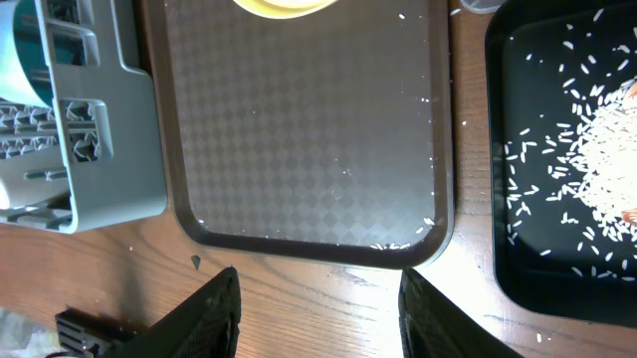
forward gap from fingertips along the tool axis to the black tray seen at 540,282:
3.8 in
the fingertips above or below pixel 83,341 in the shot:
above
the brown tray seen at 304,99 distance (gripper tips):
8.5 in
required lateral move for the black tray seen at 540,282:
right
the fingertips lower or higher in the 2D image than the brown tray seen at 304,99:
lower
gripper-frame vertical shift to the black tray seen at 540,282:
down 3.3 in
